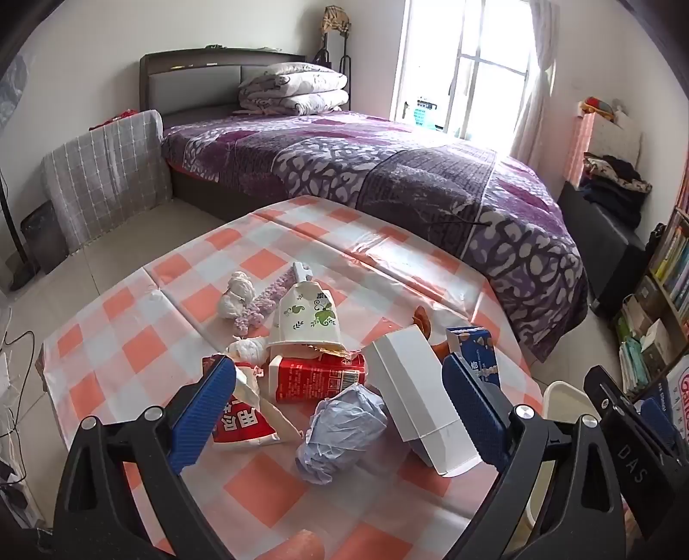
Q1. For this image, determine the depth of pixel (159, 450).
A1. 1.9 inches

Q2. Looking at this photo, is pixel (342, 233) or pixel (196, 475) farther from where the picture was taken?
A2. Pixel (342, 233)

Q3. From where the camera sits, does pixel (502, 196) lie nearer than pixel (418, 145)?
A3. Yes

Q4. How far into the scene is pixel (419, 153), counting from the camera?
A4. 27.7 inches

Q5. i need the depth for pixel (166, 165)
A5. 40.6 inches

